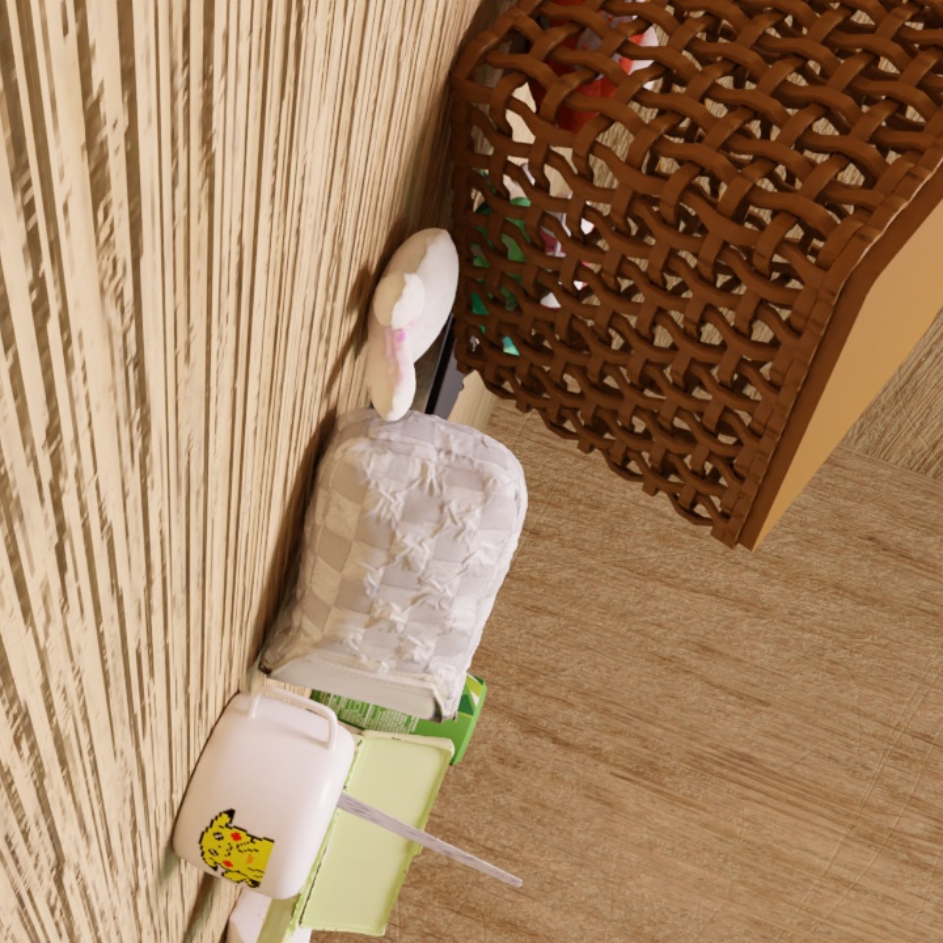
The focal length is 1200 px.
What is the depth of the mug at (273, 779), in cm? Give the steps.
Endpoints: (301, 696), (230, 882)
Actual size ≈ 10.2 cm
Size in the image = √((301 - 230)² + (882 - 696)²) = 199 px
Distance from the camera = focal length · actual size / size in the image = 1200 · 10.2 / 199 = 61.5 cm
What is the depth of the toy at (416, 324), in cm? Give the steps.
Endpoints: (447, 231), (373, 406)
Actual size ≈ 9.3 cm
Size in the image = √((447 - 373)² + (406 - 231)²) = 190 px
Distance from the camera = focal length · actual size / size in the image = 1200 · 9.3 / 190 = 58.7 cm
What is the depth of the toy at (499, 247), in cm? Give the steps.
Endpoints: (487, 170), (480, 333)
Actual size ≈ 11.5 cm
Size in the image = √((487 - 480)² + (333 - 170)²) = 163 px
Distance from the camera = focal length · actual size / size in the image = 1200 · 11.5 / 163 = 84.7 cm
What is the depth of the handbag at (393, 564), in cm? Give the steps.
Endpoints: (443, 418), (360, 702)
Actual size ≈ 15.6 cm
Size in the image = √((443 - 360)² + (702 - 418)²) = 296 px
Distance from the camera = focal length · actual size / size in the image = 1200 · 15.6 / 296 = 63.2 cm
